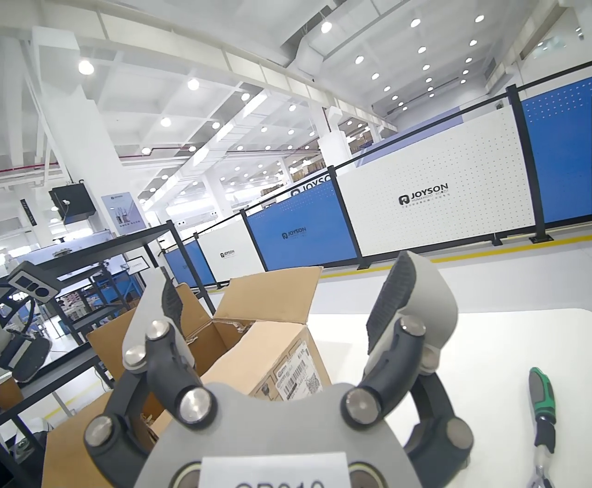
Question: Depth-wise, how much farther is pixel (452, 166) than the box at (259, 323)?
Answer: Depth difference is 1.40m.

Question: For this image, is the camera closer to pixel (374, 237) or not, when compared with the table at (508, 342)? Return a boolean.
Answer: false

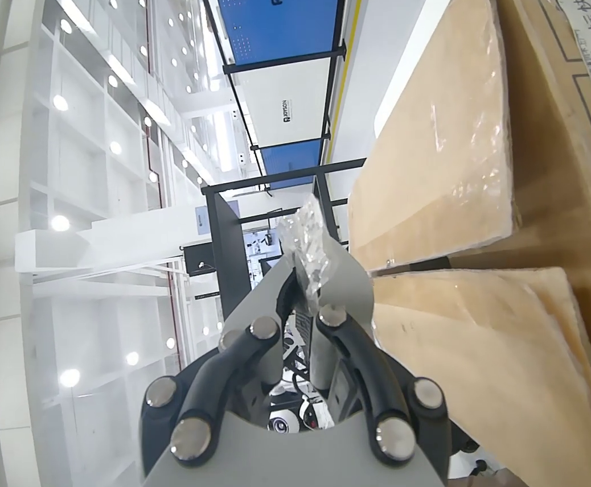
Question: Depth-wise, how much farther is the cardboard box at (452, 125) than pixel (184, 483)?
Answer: Depth difference is 0.07m.

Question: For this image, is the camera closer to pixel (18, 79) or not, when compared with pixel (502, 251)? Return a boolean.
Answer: false

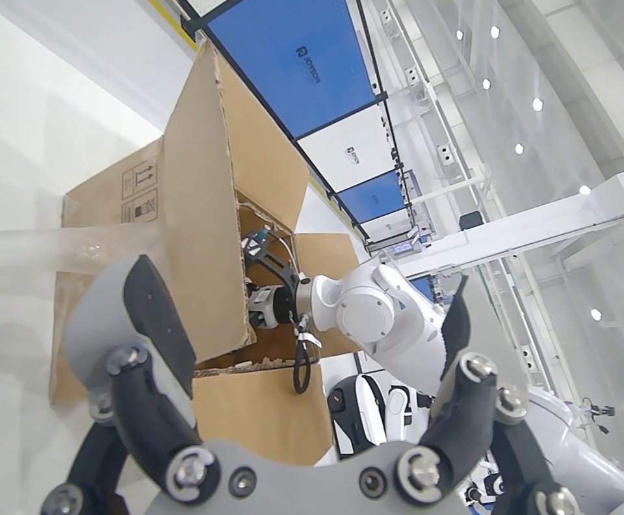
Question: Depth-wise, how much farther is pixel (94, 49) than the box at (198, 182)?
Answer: Depth difference is 1.09m.

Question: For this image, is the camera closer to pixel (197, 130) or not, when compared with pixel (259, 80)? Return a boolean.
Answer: true

